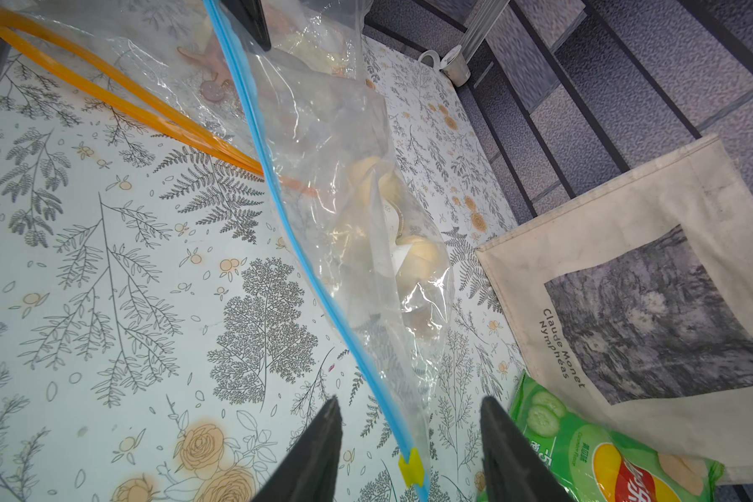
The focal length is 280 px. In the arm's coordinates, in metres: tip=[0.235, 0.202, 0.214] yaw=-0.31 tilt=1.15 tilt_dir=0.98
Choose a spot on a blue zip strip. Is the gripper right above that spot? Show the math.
Blue zip strip: at (228, 38)
Going straight down, the gripper lands at: (279, 441)
Gap right in the image: about -0.109 m
Gap up in the image: about 0.167 m
Image right, in the arm's axes = (cos(yaw), sin(yaw)) = (cos(-0.31), sin(-0.31)) = (0.952, -0.305)
Image up, in the arm's axes = (-sin(yaw), cos(yaw)) = (0.305, 0.952)
Move = gap right * image right + gap up * image up = -0.109 * (0.952, -0.305) + 0.167 * (0.305, 0.952) = (-0.053, 0.192) m
New position = tip + move = (0.235, 0.202) + (-0.053, 0.192) = (0.182, 0.394) m
Length of the move = sqrt((-0.053)^2 + 0.192^2) = 0.199 m
Lined up (within 0.02 m)? 0.199 >= 0.02, so no
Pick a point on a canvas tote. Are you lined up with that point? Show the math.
Canvas tote: at (651, 284)
Going straight down, the gripper lands at: (279, 441)
Gap right in the image: about 0.307 m
Gap up in the image: about 0.139 m
Image right, in the arm's axes = (cos(yaw), sin(yaw)) = (cos(-0.31), sin(-0.31)) = (0.952, -0.305)
Image up, in the arm's axes = (-sin(yaw), cos(yaw)) = (0.305, 0.952)
Move = gap right * image right + gap up * image up = 0.307 * (0.952, -0.305) + 0.139 * (0.305, 0.952) = (0.335, 0.039) m
New position = tip + move = (0.235, 0.202) + (0.335, 0.039) = (0.570, 0.241) m
Length of the move = sqrt(0.335^2 + 0.039^2) = 0.337 m
Lined up (within 0.02 m)? 0.337 >= 0.02, so no
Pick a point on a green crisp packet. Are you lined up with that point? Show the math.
Green crisp packet: at (603, 466)
Going straight down, the gripper lands at: (279, 441)
Gap right in the image: about 0.296 m
Gap up in the image: about -0.012 m
Image right, in the arm's axes = (cos(yaw), sin(yaw)) = (cos(-0.31), sin(-0.31)) = (0.952, -0.305)
Image up, in the arm's axes = (-sin(yaw), cos(yaw)) = (0.305, 0.952)
Move = gap right * image right + gap up * image up = 0.296 * (0.952, -0.305) + (-0.012) * (0.305, 0.952) = (0.278, -0.102) m
New position = tip + move = (0.235, 0.202) + (0.278, -0.102) = (0.513, 0.100) m
Length of the move = sqrt(0.278^2 + (-0.102)^2) = 0.296 m
Lined up (within 0.02 m)? 0.296 >= 0.02, so no
